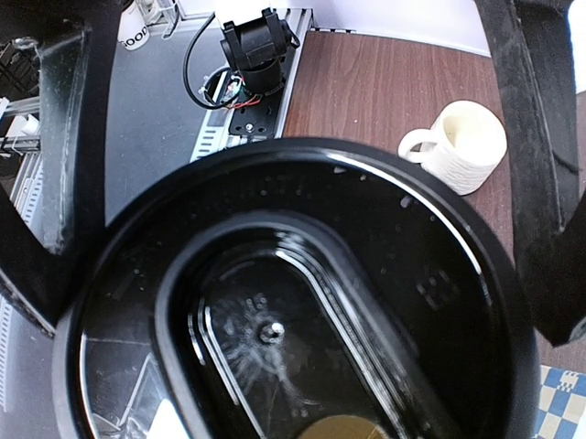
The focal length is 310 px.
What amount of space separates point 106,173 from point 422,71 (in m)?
0.55

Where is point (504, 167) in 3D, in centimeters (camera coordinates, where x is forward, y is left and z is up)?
(38.7, -30.6, 7.3)

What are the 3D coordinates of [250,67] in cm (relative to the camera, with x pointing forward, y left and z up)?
(36.2, 6.0, 19.1)

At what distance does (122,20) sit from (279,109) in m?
0.39

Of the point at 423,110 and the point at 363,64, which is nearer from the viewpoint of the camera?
the point at 423,110

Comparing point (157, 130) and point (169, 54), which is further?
point (169, 54)

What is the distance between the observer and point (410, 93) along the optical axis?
17.27 inches

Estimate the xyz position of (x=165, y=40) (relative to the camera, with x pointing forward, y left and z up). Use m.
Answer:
(0.531, 0.273, 0.365)

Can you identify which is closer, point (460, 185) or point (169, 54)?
point (460, 185)

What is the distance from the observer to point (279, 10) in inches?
20.84

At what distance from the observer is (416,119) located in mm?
423

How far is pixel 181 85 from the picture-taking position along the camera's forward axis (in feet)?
1.59

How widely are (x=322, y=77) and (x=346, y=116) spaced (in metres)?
0.09

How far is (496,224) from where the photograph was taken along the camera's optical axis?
36.5cm

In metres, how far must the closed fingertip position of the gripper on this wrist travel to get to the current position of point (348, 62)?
0.49

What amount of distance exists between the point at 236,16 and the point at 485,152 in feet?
1.12

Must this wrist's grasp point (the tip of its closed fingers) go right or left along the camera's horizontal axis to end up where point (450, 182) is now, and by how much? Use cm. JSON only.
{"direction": "right", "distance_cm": 19.2}

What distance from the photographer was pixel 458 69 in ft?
1.47

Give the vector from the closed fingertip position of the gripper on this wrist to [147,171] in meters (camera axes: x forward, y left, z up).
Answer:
(0.345, 0.232, 0.125)

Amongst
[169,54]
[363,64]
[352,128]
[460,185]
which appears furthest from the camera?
[169,54]

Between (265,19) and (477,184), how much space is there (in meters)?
0.33

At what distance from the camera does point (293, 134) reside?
445mm

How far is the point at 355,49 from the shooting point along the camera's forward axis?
1.565ft

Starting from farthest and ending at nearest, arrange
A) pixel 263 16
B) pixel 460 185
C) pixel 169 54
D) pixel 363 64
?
pixel 169 54
pixel 363 64
pixel 460 185
pixel 263 16

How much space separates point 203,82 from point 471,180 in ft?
1.44

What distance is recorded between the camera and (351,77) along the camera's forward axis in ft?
1.50
